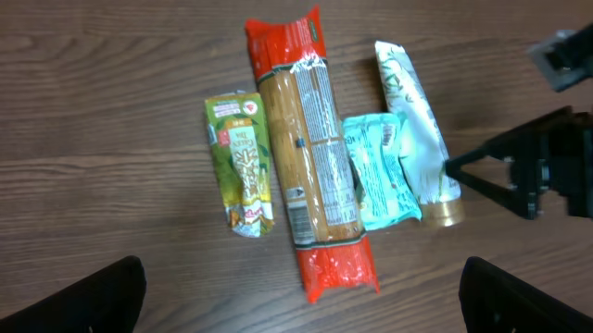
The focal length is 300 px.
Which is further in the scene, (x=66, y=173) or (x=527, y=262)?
(x=527, y=262)

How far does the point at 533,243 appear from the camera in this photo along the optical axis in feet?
1.282

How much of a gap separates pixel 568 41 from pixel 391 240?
242mm

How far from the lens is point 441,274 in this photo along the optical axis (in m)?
0.365

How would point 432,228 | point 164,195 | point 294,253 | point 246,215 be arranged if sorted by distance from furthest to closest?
1. point 432,228
2. point 294,253
3. point 164,195
4. point 246,215

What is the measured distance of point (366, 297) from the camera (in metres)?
0.346

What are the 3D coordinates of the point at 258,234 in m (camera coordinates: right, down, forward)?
(-0.040, 0.068, 0.307)

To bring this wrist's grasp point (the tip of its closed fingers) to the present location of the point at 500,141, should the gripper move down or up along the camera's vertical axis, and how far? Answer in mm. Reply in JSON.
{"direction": "up", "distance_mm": 53}

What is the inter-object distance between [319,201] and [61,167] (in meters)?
0.258

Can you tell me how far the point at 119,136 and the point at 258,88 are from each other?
0.500 feet

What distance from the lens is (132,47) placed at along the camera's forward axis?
0.315 metres

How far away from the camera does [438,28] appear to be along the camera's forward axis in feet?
1.256

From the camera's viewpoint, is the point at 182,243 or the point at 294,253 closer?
the point at 182,243

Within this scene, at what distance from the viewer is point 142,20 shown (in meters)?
0.318

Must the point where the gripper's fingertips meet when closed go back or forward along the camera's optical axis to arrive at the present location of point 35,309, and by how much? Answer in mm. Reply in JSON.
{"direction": "back", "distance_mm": 31}

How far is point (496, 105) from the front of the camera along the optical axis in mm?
392

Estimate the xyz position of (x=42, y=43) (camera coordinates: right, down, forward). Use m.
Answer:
(-0.257, -0.125, 0.299)

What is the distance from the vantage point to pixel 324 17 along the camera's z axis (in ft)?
1.165

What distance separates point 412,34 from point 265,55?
0.648ft

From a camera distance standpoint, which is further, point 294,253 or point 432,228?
point 432,228

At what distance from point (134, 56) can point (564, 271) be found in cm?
59.2

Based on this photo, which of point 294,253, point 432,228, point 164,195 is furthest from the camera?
point 432,228

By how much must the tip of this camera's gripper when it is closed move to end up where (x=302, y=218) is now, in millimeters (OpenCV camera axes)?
(6, 18, 209)

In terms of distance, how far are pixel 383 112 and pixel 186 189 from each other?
0.792ft

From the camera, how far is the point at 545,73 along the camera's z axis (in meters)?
0.221

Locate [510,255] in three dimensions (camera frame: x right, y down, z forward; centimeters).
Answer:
(27.5, 11.4, 38.4)

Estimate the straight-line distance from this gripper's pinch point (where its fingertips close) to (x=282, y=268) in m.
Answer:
0.248
